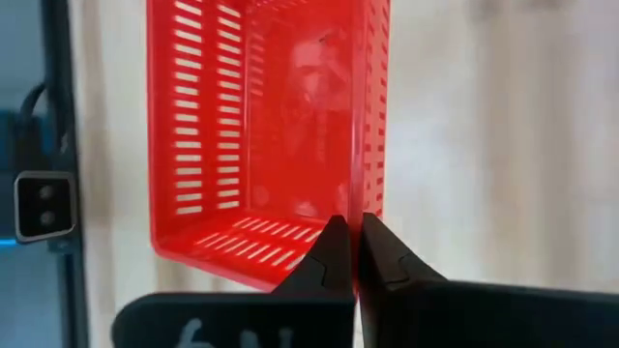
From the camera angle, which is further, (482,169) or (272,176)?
(482,169)

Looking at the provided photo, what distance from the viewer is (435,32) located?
0.819ft

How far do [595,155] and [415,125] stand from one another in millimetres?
149

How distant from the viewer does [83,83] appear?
0.822 feet

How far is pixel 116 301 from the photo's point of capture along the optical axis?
25.3 cm

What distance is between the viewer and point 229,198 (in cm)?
19.2

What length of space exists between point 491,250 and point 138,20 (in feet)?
1.12

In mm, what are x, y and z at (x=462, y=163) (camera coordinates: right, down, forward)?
(120, -9, 251)

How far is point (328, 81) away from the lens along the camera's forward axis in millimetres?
179

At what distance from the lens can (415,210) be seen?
252 mm

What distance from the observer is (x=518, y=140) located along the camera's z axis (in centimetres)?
25.1

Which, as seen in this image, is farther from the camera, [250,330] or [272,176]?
[272,176]

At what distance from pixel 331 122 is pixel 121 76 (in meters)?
0.19

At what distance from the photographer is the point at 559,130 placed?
0.823ft

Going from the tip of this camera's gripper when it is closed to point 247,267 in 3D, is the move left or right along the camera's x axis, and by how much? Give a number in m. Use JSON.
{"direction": "left", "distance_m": 0.041}

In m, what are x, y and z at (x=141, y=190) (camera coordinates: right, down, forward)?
(-0.139, 0.013, 0.252)

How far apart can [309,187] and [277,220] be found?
29 millimetres

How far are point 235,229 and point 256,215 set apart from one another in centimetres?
2.0

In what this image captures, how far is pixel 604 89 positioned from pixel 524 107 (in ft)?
0.21

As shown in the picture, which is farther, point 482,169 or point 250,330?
point 482,169

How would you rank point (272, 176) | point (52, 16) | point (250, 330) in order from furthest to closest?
1. point (52, 16)
2. point (272, 176)
3. point (250, 330)

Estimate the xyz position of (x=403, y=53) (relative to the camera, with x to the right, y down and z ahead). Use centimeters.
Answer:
(7.2, -9.7, 25.0)

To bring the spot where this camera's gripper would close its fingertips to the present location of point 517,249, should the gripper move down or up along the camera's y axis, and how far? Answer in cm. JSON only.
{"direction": "down", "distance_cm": 4.2}

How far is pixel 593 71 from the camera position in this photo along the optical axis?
0.25 m

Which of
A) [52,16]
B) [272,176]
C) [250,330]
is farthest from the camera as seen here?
[52,16]

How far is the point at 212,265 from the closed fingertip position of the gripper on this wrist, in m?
0.07

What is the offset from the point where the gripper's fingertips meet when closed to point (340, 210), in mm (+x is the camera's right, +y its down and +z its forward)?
(5, 2, 69)
